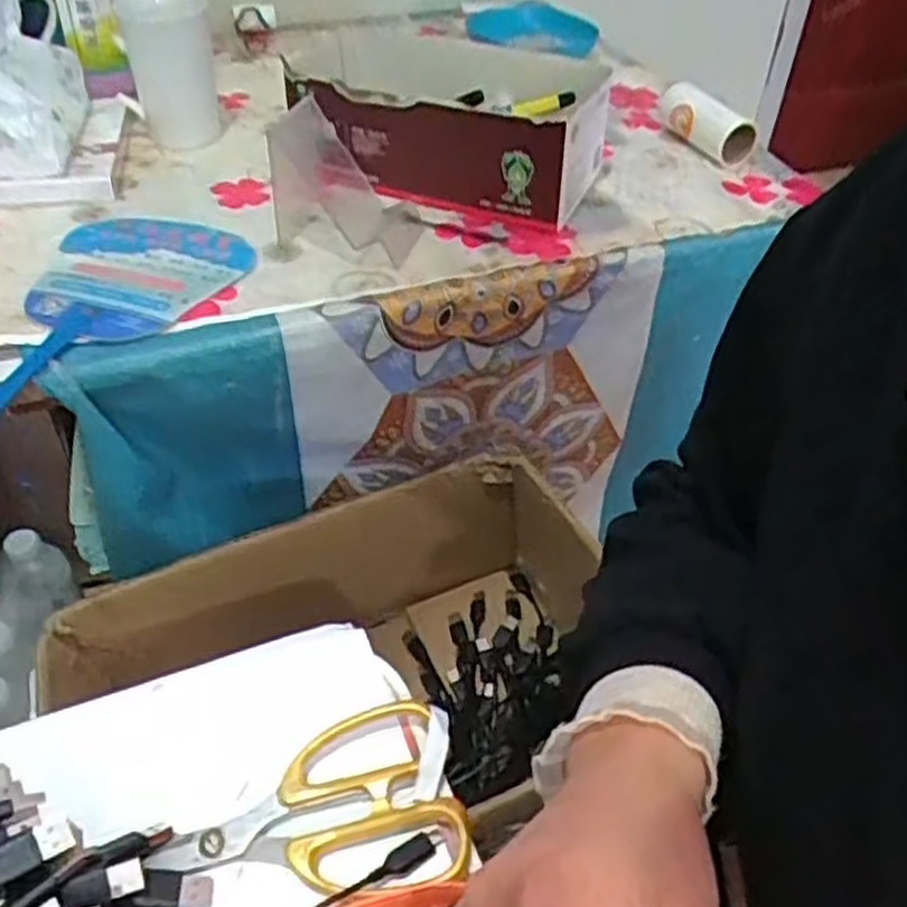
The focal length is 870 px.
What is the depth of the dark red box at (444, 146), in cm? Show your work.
Edges: (288, 107), (605, 127)
Physical size: about 27.3 cm
Size in pixels = sqrt((605 - 288)^2 + (127 - 107)^2) = 318 px
Distance = focal length * physical size / size in pixels = 870 * 27.3 / 318 = 74.7 cm
